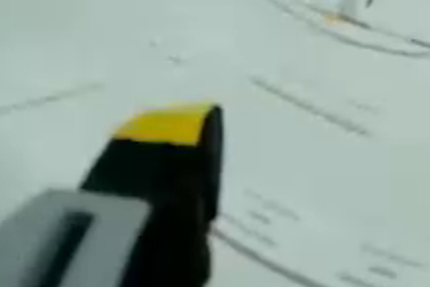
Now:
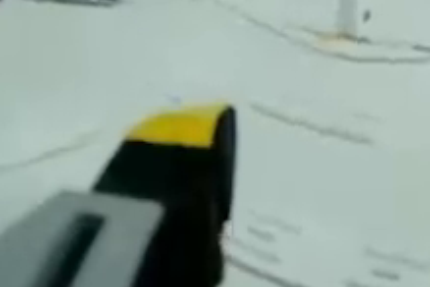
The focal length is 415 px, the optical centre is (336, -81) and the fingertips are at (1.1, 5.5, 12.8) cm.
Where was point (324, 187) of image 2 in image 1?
[322, 174]
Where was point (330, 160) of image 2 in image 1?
[328, 146]
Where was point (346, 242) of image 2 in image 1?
[343, 234]
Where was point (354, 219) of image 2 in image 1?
[351, 210]
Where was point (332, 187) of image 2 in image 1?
[330, 175]
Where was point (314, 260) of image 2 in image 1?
[311, 249]
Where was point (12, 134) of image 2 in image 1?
[4, 75]
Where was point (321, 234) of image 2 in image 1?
[318, 224]
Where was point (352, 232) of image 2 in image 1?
[349, 225]
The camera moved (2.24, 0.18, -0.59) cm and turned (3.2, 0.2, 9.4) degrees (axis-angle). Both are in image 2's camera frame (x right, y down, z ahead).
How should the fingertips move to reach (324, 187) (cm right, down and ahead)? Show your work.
Same point in image 1: (322, 174)
Lens distortion: too large to triangulate
Depth by eye ≈ 19.8 cm
Right of the camera ≈ -0.6 cm
Down from the camera ≈ 15.1 cm
Offset = (right, down, depth) - fingertips = (-0.6, 15.1, 19.8) - (1.1, 5.5, 12.8) = (-1.7, 9.6, 7.0) cm
Between the fingers? no
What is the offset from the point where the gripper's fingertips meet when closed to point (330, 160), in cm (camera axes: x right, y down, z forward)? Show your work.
Same point in image 1: (328, 146)
Lens distortion: too large to triangulate
Depth by eye ≈ 23.0 cm
Right of the camera ≈ -0.4 cm
Down from the camera ≈ 15.1 cm
Offset = (right, down, depth) - fingertips = (-0.4, 15.1, 23.0) - (1.1, 5.5, 12.8) = (-1.5, 9.6, 10.2) cm
Between the fingers? no
